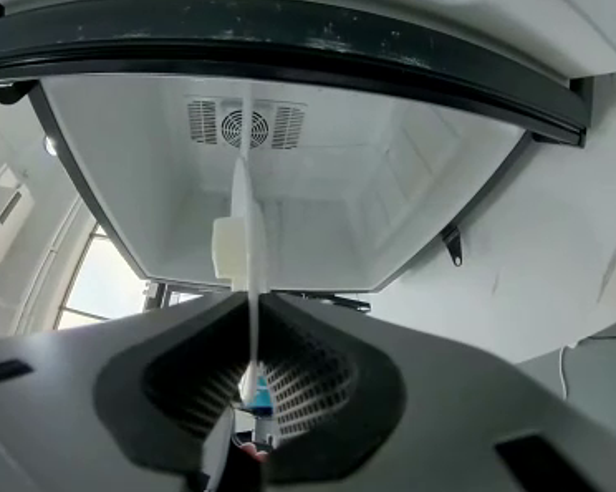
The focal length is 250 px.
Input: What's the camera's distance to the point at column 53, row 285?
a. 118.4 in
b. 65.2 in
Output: a. 118.4 in
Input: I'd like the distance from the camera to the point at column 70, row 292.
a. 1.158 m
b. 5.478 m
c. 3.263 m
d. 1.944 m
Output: c. 3.263 m
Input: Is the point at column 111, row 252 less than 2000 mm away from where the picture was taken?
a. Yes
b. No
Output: b. No
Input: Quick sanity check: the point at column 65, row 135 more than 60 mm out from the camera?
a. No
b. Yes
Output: b. Yes
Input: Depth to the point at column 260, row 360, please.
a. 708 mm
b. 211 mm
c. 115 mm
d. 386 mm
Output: c. 115 mm
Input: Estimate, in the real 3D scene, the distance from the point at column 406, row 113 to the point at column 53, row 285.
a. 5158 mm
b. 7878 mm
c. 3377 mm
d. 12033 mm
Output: a. 5158 mm
